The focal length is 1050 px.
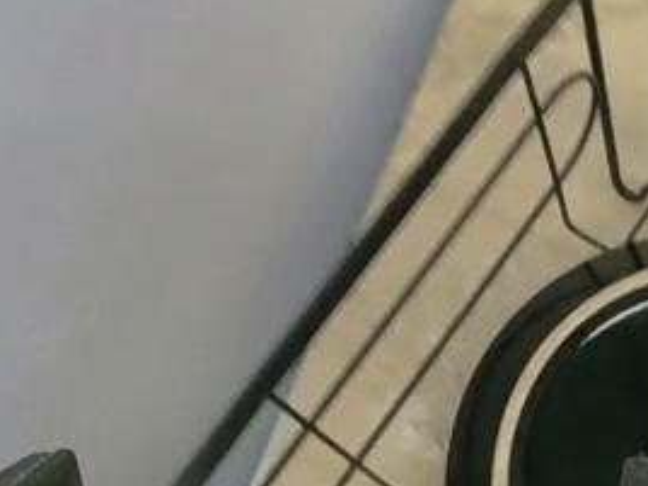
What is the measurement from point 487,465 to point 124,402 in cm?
13.8

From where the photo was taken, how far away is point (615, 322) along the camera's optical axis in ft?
1.278

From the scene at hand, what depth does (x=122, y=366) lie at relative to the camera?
39.2cm

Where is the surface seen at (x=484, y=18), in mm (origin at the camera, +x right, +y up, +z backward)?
(82, 113, -529)

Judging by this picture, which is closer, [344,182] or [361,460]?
[361,460]

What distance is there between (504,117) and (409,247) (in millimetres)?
80

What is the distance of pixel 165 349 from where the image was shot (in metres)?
0.412

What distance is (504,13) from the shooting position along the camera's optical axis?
20.74 inches

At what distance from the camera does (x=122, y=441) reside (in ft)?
1.314

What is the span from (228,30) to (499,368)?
0.542 ft

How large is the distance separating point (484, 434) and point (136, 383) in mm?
133

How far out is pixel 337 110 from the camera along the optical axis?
0.492 meters

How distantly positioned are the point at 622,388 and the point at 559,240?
9.7cm

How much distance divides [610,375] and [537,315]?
0.037 m

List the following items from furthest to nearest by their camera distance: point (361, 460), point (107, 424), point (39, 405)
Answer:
point (361, 460) > point (107, 424) > point (39, 405)

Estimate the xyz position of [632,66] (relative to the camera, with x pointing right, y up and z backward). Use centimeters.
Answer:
(14.7, 8.4, -49.3)

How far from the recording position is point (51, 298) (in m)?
0.350

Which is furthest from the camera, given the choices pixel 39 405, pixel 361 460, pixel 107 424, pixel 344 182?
pixel 344 182

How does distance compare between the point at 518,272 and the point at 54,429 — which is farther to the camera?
the point at 518,272

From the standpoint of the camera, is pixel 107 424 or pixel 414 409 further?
pixel 414 409

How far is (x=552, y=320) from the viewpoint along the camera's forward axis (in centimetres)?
39.8

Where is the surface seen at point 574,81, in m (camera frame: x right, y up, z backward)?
(0.121, 0.077, -0.498)

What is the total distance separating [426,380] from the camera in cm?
45.4
